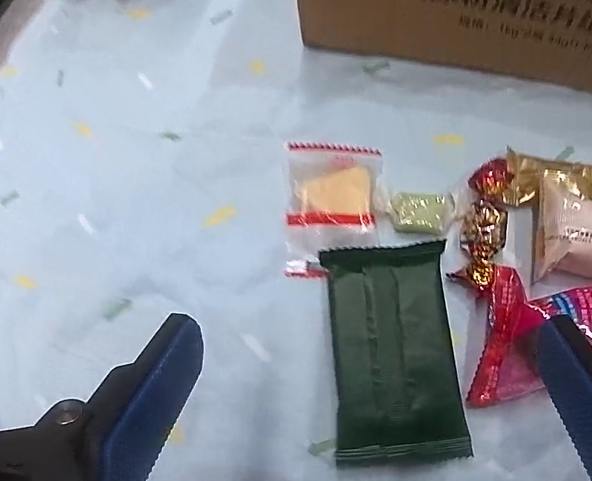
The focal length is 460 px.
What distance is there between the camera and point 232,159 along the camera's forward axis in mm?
224

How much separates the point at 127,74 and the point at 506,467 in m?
0.29

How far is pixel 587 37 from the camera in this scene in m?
0.18

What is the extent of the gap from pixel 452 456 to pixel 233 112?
19.6 centimetres

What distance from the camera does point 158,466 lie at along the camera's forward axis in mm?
175

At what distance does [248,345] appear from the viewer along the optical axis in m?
0.19

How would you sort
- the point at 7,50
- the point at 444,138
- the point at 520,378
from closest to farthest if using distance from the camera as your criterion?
the point at 520,378 < the point at 444,138 < the point at 7,50

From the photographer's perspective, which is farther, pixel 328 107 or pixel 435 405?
pixel 328 107

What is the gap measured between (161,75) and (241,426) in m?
0.20

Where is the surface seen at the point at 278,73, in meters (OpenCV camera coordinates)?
(-0.012, -0.092, 0.241)

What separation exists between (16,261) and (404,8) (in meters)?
0.25

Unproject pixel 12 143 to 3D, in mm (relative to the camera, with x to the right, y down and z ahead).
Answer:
(-189, -57, 253)

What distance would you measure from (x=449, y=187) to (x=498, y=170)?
0.98 inches

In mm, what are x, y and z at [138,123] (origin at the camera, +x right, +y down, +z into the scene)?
(-91, -63, 242)

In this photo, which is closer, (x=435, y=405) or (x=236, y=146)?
(x=435, y=405)

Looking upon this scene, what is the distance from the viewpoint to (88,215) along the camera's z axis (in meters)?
0.22

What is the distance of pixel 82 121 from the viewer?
0.25 metres

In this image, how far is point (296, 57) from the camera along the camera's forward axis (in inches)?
9.61

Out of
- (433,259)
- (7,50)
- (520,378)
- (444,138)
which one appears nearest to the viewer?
(520,378)

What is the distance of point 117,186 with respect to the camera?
0.23 metres

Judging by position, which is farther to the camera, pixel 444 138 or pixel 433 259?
pixel 444 138

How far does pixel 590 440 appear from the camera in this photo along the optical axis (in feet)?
0.24

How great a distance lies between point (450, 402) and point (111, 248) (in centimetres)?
17.0
